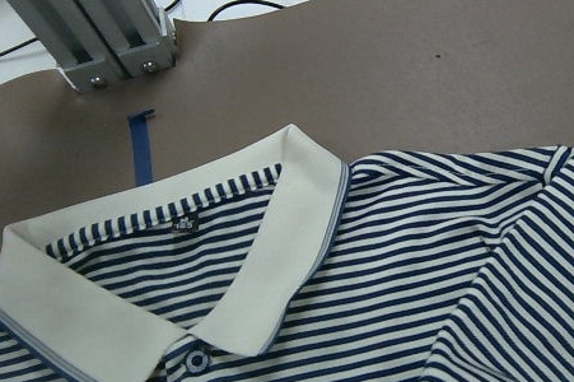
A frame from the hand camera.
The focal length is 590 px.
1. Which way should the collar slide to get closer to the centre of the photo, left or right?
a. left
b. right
b. right
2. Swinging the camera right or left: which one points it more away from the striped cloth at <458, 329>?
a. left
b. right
a. left
